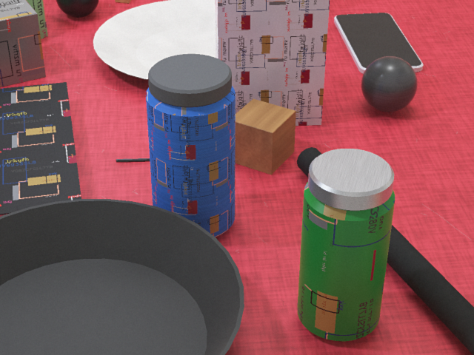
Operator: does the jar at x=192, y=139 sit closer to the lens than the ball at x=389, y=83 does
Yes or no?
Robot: Yes
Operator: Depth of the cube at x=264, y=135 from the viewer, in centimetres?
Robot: 80.3
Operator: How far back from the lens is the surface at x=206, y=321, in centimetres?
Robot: 65.2
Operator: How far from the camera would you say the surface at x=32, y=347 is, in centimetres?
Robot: 63.1
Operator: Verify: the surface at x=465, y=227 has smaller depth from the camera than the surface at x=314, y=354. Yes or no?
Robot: No
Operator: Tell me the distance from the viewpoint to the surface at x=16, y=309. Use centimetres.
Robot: 66.4
